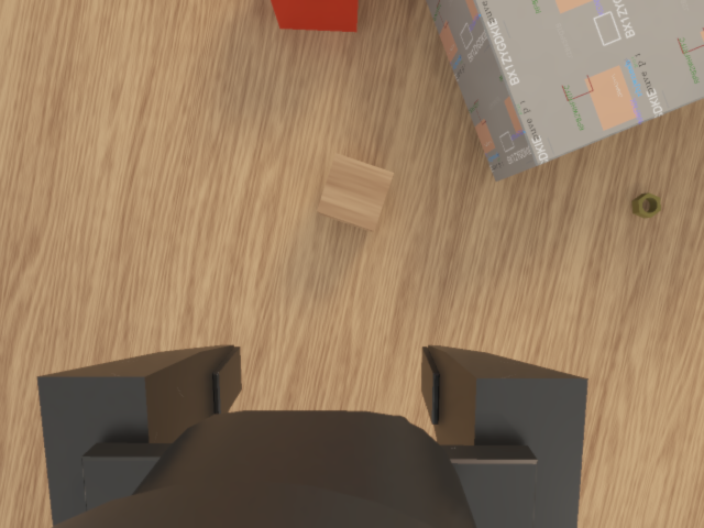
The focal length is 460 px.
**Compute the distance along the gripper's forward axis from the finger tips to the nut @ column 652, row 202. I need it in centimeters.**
12.7cm

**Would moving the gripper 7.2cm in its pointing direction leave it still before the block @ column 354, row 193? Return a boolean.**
true

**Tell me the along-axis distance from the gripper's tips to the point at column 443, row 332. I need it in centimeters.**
12.0cm

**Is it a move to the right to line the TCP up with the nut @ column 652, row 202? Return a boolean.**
true

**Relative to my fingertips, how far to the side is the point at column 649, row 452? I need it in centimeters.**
18.9cm right

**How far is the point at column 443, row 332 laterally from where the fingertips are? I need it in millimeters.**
61mm right

